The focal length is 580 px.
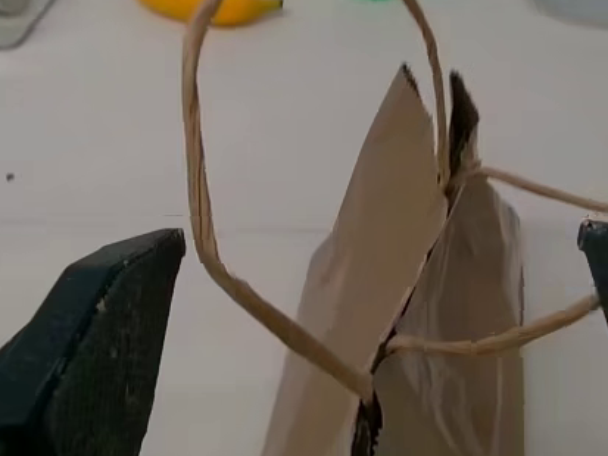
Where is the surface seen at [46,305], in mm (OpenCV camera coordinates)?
(-32, 9, 73)

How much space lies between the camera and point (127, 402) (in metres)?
0.08

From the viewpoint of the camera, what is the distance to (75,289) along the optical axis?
0.07 meters

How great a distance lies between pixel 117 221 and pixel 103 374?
0.30 metres

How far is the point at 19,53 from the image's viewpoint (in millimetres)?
515

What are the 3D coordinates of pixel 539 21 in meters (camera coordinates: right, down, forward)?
(0.226, -0.198, 0.535)

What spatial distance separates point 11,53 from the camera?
20.29 inches

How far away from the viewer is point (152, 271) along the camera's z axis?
0.290 feet

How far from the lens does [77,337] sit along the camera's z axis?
0.220 ft

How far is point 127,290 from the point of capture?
0.260 ft

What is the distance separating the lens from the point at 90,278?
0.08 m

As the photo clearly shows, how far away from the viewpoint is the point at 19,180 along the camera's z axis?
39.8 cm

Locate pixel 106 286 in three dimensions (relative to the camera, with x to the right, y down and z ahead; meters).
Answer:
(-0.025, 0.007, 0.076)
